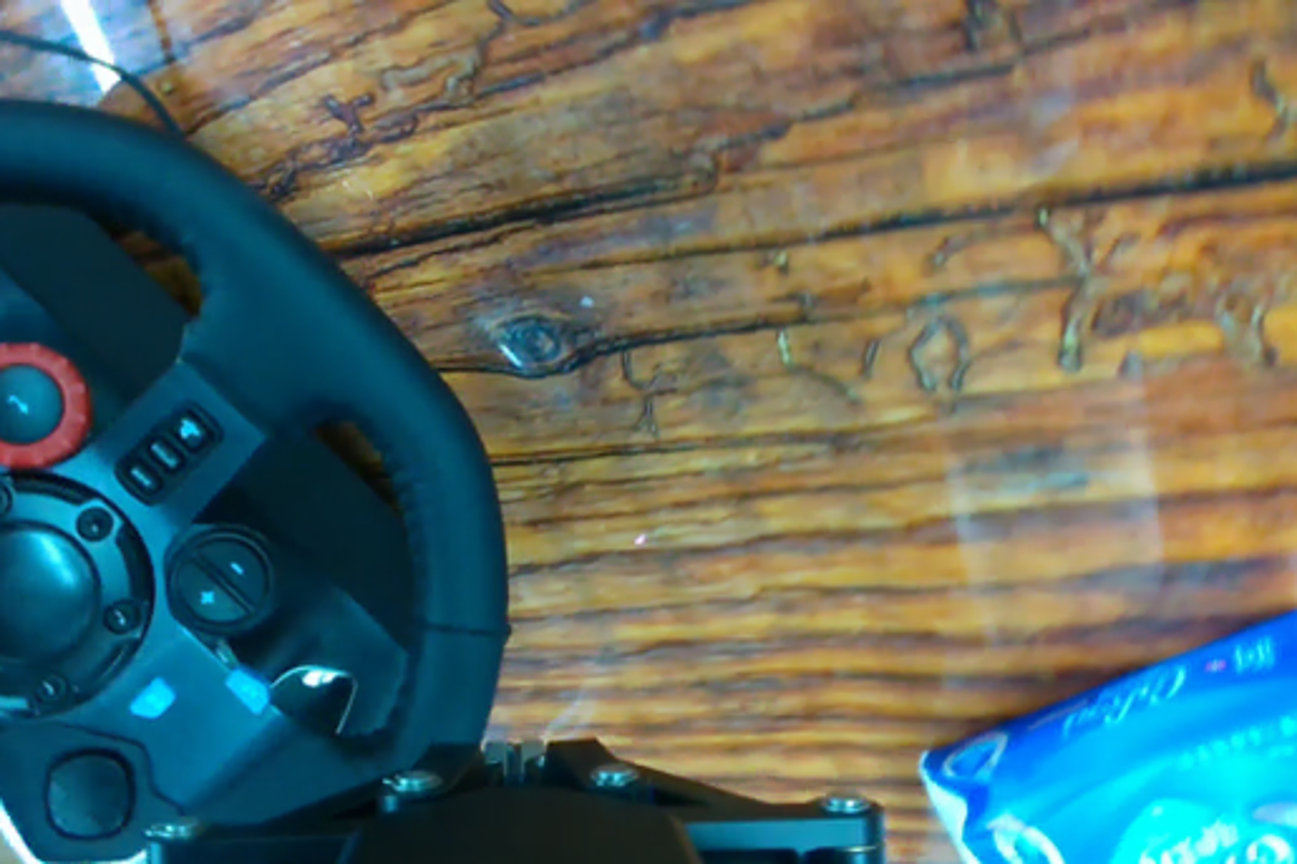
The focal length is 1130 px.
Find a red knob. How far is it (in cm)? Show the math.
Pixel: (23, 401)
Edge pixels: (14, 343), (32, 468)
Span in pixels = sqrt((32 - 14)^2 + (468 - 343)^2) = 126 px
Real span ≈ 3.6 cm
Depth = focal length * real span / span in pixels = 1130 * 3.6 / 126 = 32.3 cm
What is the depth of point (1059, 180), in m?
0.328
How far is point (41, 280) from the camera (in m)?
0.394
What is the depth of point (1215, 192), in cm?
31.5
